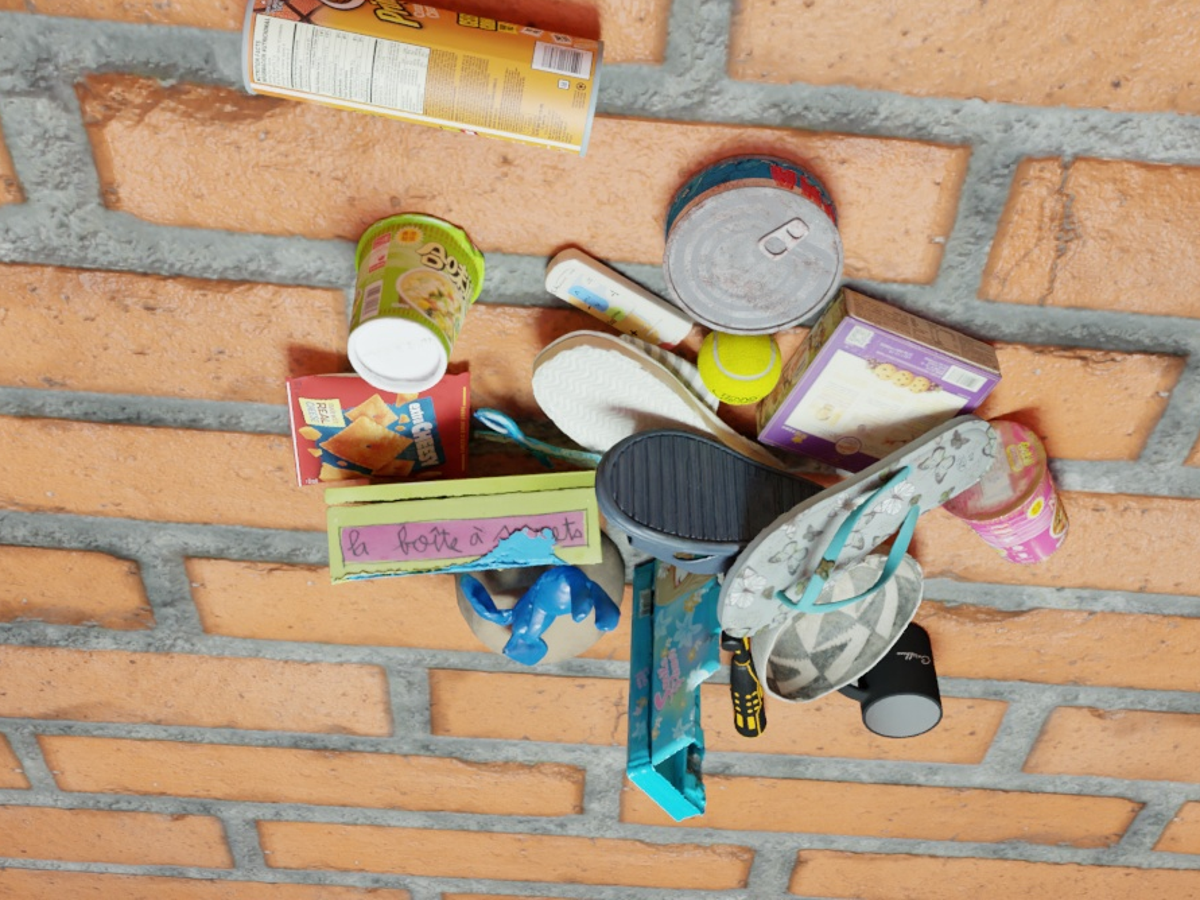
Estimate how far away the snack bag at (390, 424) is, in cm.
103.1
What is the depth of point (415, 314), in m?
0.855
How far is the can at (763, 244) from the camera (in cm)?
90.1
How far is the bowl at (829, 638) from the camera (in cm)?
114.1
